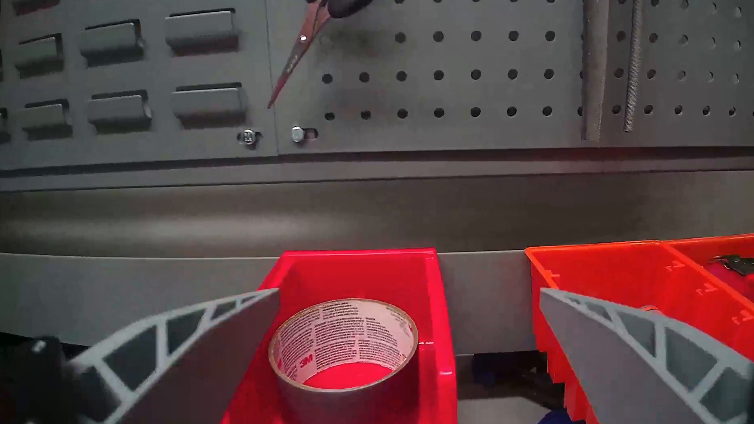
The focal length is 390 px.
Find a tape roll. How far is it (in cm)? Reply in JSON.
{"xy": [346, 410], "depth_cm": 17.4}
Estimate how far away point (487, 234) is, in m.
0.406
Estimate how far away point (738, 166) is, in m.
0.287
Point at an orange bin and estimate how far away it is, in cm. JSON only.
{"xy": [662, 277], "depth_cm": 24.6}
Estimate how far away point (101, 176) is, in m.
0.283
